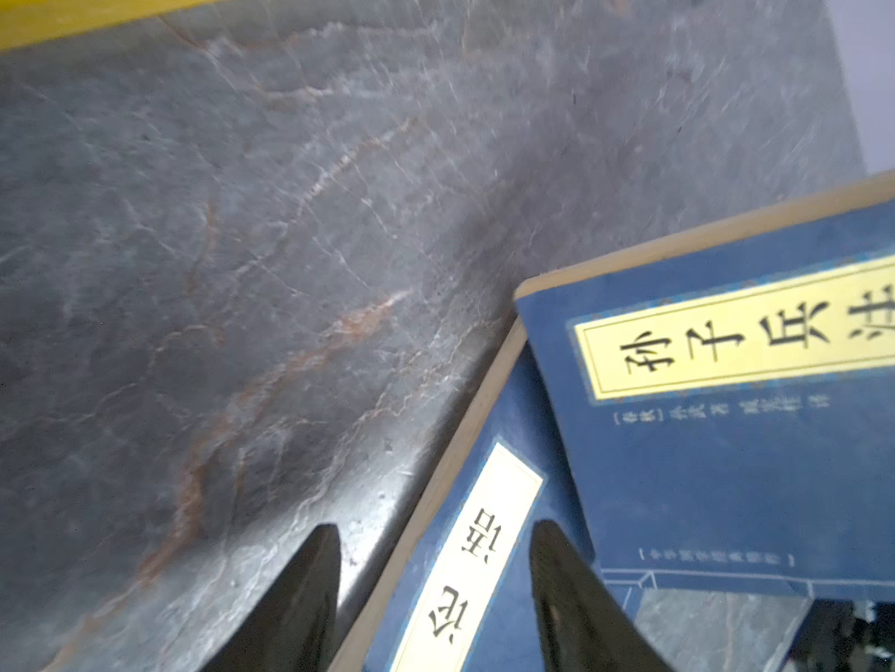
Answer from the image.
How much does the wrist need to advance for the fingertips to be even with the yellow label near 868,313?

2.7 cm

Which way to the yellow label near 868,313 from the tool tip, left or right?

Right

how far up or down should you move the gripper, in its own frame, to line up on the yellow label near 868,313?

4.7 cm up

